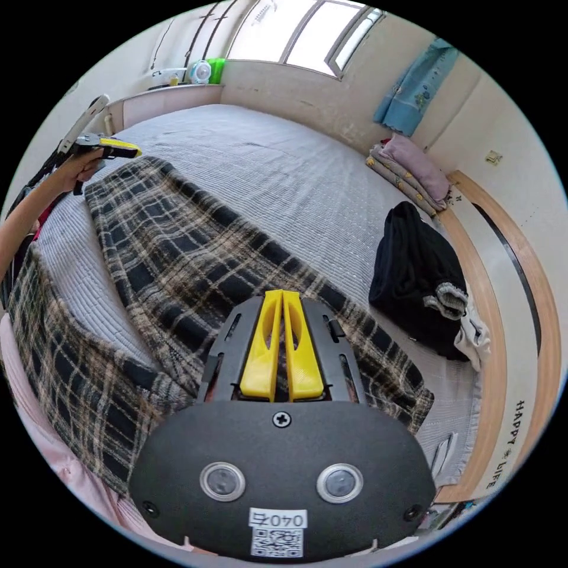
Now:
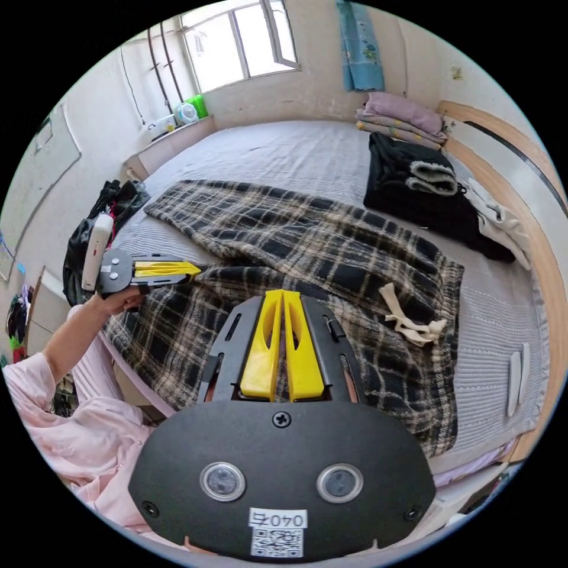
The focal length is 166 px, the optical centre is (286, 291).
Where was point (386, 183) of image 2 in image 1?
[407, 295]
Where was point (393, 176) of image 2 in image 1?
[415, 284]
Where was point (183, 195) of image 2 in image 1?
[137, 187]
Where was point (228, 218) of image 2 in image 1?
[192, 280]
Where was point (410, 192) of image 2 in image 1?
[421, 307]
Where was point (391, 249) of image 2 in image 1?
[387, 385]
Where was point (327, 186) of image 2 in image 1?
[335, 255]
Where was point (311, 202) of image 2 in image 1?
[318, 289]
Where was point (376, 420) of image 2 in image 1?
on the gripper
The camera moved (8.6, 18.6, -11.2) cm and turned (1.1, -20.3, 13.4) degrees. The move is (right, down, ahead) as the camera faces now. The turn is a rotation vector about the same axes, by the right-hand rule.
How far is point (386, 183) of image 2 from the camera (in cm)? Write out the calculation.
In image 1: (407, 295)
Lens distortion: too large to triangulate
Estimated depth ≈ 28.0 cm
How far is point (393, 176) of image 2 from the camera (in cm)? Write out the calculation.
In image 1: (415, 284)
Lens distortion: too large to triangulate
Estimated depth ≈ 28.1 cm
